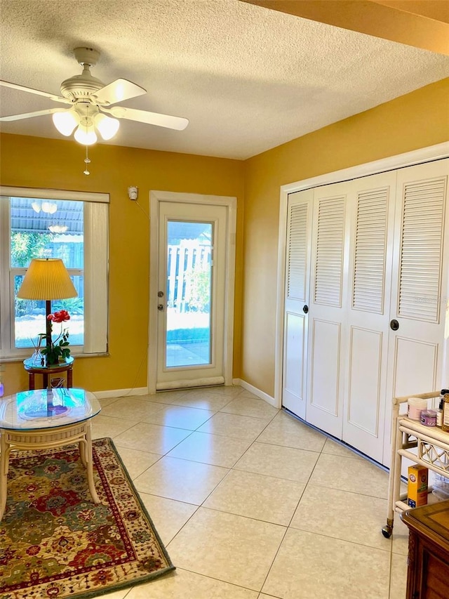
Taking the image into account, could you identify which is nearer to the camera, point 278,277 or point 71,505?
point 71,505

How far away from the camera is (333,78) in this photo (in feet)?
7.87

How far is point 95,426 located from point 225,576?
1958 millimetres

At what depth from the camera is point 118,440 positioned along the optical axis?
127 inches

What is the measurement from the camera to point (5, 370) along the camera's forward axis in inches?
147

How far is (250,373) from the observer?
4520mm

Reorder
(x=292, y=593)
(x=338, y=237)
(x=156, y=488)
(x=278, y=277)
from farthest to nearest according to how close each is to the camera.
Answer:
(x=278, y=277) > (x=338, y=237) > (x=156, y=488) > (x=292, y=593)

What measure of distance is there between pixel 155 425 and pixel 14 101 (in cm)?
263

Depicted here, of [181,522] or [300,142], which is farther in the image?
[300,142]

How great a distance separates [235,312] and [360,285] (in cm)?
189

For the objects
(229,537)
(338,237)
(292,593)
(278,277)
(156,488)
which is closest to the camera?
(292,593)

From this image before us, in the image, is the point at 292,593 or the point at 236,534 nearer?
the point at 292,593

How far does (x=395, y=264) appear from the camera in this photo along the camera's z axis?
8.82 feet

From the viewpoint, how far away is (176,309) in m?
4.43

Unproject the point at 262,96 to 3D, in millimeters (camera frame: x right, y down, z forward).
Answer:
(246, -1306, 2701)

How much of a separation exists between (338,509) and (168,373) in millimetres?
2457

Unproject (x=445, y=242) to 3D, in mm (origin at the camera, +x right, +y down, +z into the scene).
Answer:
(1243, -320, 2361)

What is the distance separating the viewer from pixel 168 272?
4.36 meters

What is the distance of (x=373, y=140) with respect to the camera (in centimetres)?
285

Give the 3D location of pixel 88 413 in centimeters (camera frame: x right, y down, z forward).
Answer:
(-77, 64, 238)

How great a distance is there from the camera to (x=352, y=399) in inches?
121

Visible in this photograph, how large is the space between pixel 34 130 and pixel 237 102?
73.2 inches

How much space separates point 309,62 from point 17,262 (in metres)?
2.92
